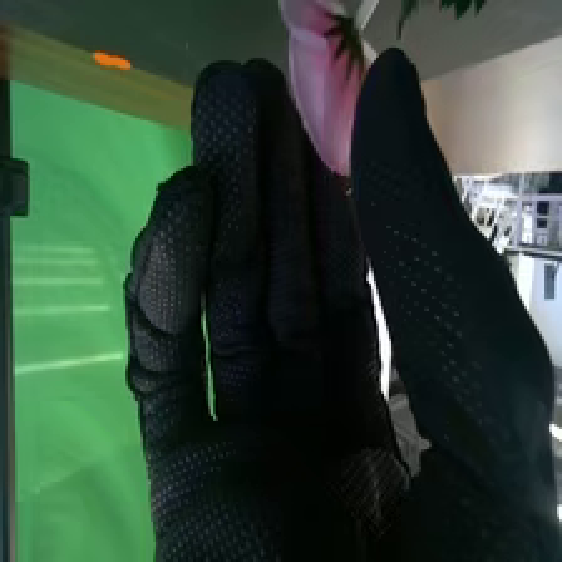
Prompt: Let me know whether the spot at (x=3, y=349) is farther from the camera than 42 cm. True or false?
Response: false

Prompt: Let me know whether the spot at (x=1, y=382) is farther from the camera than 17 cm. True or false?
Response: true

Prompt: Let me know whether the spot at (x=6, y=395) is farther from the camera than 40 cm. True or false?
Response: false

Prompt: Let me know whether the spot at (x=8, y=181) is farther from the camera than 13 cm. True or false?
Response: true

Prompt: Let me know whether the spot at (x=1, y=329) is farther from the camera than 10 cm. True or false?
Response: true

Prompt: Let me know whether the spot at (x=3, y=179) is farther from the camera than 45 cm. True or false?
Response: false

